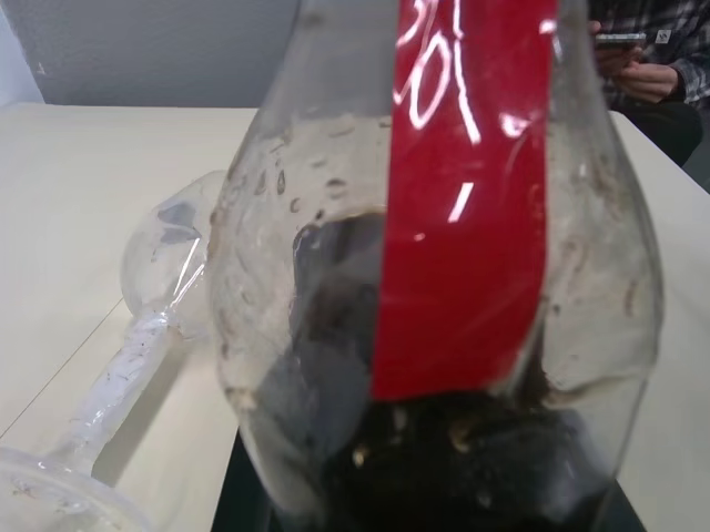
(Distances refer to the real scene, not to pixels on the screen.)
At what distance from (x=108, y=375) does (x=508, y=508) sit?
15.5cm

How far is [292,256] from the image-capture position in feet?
0.641

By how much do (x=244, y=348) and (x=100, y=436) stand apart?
0.057 m

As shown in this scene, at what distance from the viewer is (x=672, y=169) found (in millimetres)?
351

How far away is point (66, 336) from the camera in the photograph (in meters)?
0.240

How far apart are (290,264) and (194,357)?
0.077m

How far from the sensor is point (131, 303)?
0.664 ft

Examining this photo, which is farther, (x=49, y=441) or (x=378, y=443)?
(x=49, y=441)

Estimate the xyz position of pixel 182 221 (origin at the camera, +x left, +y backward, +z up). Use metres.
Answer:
(0.080, -0.206, 0.023)

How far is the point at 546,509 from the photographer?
0.061m

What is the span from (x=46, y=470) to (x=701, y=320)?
294 millimetres

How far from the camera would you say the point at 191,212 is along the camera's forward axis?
0.678 ft

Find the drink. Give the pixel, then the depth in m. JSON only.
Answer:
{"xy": [467, 467], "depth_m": 0.060}

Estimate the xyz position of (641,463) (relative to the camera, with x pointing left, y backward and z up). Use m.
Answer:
(-0.117, -0.174, -0.078)

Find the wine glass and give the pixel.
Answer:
(145, 321)

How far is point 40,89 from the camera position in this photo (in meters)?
0.658

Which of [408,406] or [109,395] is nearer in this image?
[408,406]

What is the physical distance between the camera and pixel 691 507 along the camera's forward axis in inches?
6.34

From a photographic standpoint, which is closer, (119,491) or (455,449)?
(455,449)
